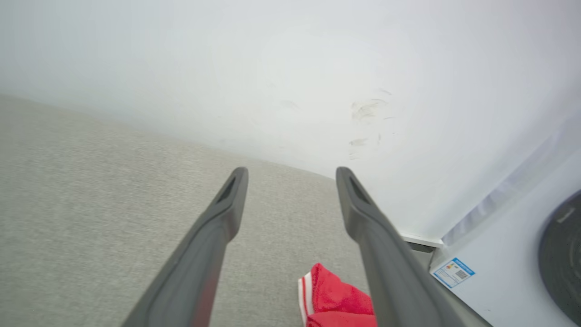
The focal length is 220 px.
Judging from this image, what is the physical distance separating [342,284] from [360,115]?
0.432m

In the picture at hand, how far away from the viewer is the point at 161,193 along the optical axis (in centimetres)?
27.8

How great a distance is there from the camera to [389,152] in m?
0.630

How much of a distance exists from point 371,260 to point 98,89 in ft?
2.256

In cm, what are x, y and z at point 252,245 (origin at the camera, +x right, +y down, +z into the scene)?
(-4.4, 10.1, 26.2)

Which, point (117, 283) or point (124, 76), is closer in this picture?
point (117, 283)

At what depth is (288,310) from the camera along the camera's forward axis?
0.219 metres

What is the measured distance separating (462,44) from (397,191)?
0.425m

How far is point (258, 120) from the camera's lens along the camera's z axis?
1.866ft

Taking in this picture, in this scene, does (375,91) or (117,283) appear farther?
(375,91)

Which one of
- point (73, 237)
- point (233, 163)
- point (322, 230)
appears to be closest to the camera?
point (73, 237)

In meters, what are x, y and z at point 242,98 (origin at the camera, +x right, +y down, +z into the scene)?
(-0.113, -0.150, 0.538)

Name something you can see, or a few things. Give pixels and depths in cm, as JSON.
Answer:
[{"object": "sticker", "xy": [454, 272], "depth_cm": 76.6}]

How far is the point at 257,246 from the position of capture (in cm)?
26.3

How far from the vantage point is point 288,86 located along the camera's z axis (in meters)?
0.524

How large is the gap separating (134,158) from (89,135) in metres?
0.091

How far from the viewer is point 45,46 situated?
46.3 centimetres

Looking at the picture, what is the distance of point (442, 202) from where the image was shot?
2.452 ft
